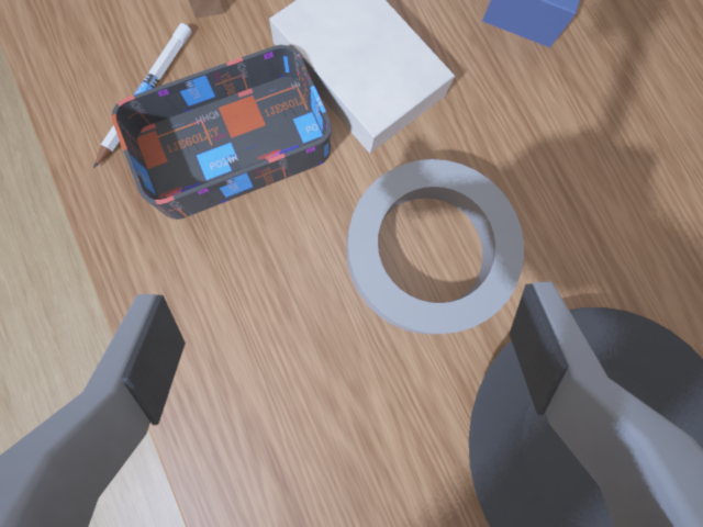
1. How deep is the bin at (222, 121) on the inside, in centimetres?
3.2
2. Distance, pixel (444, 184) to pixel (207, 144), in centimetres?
16.5
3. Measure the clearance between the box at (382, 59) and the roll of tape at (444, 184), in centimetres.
2.4
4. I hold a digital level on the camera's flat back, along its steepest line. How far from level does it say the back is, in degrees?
10
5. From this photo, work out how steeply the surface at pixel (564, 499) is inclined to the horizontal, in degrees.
0
